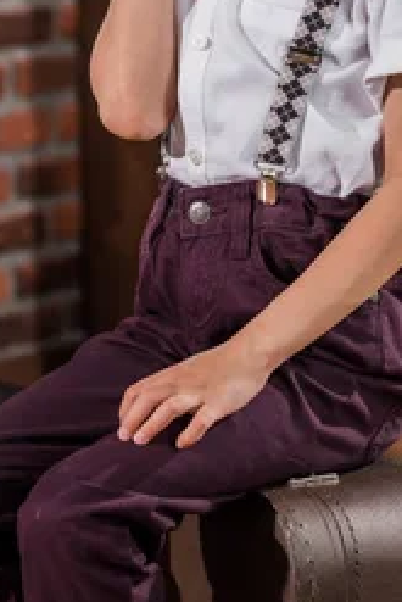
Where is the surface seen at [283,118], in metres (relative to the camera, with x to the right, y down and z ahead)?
(0.06, -0.13, 2.79)

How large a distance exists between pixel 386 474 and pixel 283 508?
0.49 ft

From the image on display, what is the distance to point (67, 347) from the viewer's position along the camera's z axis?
237 inches

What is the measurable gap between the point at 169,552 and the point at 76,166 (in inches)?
122

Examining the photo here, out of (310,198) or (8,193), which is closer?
(310,198)

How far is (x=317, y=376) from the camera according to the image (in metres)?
2.81

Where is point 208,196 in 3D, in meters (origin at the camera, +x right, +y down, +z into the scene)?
(0.01, -0.08, 2.85)

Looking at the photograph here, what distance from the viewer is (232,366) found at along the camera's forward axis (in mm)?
2727

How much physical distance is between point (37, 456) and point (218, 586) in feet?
0.54

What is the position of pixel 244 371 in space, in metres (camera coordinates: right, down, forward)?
(0.03, 0.05, 2.73)

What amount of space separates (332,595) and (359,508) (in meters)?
0.07

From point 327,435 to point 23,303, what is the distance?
3.15 metres

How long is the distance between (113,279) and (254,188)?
3.10 m

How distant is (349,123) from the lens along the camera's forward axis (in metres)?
2.80

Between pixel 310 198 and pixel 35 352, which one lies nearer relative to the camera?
pixel 310 198

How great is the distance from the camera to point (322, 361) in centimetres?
282

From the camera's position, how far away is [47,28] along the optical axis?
589 centimetres

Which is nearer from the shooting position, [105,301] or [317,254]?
[317,254]

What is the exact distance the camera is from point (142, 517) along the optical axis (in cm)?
269

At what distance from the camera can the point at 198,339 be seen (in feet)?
9.34

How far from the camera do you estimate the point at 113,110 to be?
2937 mm
